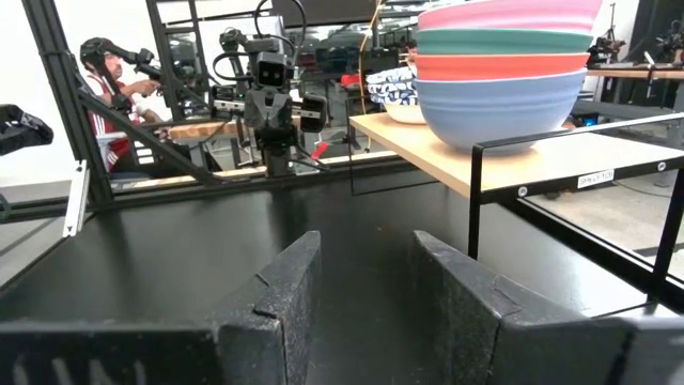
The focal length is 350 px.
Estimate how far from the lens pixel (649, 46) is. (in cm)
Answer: 325 centimeters.
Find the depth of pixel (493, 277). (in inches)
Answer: 3 inches.
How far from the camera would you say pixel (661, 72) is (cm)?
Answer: 259 centimeters.
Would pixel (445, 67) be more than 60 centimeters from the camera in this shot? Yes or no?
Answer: No.
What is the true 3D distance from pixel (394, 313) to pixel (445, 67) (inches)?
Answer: 9 inches.
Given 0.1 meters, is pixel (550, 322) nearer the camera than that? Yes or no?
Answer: Yes.
